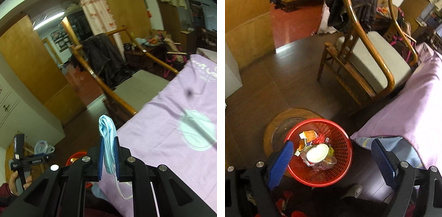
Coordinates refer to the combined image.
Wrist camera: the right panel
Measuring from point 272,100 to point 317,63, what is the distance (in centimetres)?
59.0

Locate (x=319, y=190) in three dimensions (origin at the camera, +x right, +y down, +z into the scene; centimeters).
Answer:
(-9.7, 57.4, 65.4)

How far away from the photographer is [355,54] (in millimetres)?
602

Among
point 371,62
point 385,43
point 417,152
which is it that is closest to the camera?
point 417,152

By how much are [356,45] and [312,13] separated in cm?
215.3

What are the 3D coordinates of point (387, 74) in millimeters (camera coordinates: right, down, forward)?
(242, -154, 455)

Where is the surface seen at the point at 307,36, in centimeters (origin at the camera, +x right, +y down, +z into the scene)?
(-39.5, -109.7, 146.6)

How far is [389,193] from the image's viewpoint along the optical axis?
0.816m

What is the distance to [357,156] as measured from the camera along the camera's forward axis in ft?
2.931

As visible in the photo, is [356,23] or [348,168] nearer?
[348,168]

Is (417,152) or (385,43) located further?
(385,43)

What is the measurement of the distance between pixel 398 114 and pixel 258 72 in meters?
1.230

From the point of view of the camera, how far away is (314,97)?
3.231 feet

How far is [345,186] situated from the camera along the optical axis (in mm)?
785

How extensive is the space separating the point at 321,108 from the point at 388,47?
75.3cm

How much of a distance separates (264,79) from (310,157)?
939 millimetres

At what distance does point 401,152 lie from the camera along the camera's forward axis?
191mm

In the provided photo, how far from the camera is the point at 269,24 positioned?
2.699 ft

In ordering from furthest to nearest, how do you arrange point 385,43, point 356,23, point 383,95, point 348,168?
point 385,43
point 383,95
point 356,23
point 348,168

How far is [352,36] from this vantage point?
502 millimetres

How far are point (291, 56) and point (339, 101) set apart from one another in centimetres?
74.1

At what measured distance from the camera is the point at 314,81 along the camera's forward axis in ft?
3.420

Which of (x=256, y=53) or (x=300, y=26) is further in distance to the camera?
(x=300, y=26)
